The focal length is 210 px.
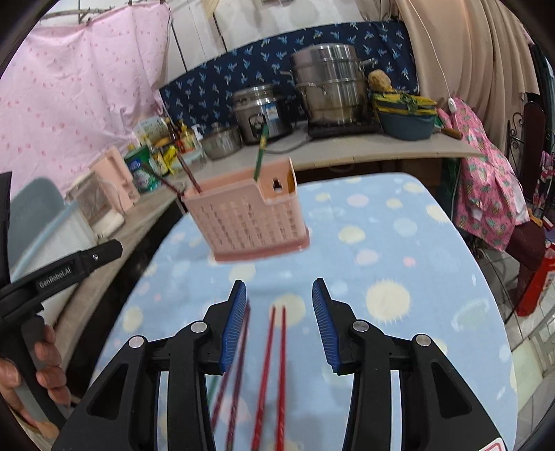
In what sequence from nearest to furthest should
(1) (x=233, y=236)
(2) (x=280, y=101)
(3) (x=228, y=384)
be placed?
(3) (x=228, y=384) → (1) (x=233, y=236) → (2) (x=280, y=101)

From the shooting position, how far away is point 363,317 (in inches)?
9.51

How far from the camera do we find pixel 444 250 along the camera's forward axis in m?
0.270

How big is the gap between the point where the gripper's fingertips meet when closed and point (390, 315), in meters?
0.184

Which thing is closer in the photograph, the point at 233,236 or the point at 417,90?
the point at 233,236

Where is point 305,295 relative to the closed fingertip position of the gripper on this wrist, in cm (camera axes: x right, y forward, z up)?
(3.6, 16.6, -5.2)

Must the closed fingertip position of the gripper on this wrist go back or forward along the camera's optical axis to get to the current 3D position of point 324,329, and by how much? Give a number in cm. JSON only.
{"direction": "back", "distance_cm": 3.9}

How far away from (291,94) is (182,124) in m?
0.594

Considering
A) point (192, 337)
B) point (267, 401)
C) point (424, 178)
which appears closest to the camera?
point (192, 337)

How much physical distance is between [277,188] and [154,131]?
106.4 centimetres

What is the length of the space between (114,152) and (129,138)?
1.340 ft

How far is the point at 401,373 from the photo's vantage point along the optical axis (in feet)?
0.201

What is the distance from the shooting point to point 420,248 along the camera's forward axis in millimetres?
291

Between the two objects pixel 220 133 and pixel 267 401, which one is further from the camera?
pixel 220 133

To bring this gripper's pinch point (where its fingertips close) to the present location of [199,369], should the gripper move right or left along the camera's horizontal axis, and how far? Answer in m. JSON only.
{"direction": "left", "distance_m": 0.027}

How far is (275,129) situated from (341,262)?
71.9 centimetres

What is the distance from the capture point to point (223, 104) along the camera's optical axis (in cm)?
103.8

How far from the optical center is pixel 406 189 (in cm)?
42.6

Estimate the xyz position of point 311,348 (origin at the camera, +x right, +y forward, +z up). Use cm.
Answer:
(3.9, 23.1, -13.9)

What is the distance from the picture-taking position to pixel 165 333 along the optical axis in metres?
0.294

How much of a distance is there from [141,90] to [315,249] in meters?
1.230

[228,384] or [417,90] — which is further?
[417,90]

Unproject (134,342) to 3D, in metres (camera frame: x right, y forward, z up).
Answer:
(-0.055, 0.061, -0.042)

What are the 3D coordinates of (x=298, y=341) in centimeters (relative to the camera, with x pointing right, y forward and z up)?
(2.4, 24.3, -13.5)

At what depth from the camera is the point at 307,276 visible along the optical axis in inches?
12.62

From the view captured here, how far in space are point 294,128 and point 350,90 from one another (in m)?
0.435

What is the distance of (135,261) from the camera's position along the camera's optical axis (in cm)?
60.2
